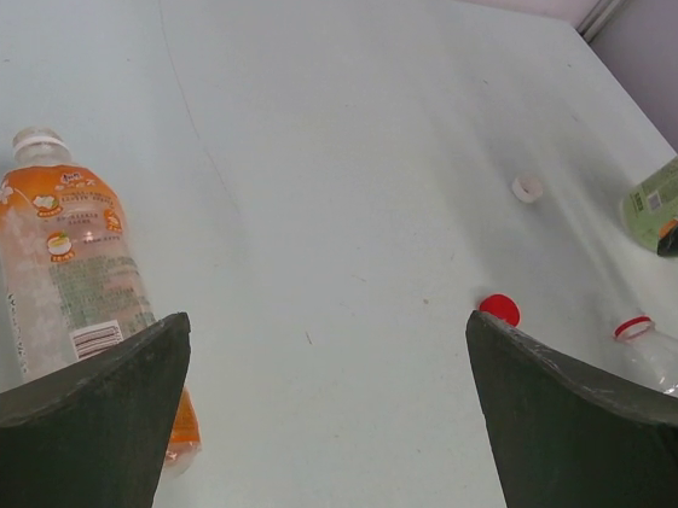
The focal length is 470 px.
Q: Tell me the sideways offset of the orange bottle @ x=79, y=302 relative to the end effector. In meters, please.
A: left 0.121 m
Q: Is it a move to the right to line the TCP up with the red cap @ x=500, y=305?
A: yes
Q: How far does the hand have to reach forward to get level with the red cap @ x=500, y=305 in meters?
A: 0.139 m
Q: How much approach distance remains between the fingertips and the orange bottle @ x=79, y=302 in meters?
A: 0.051 m
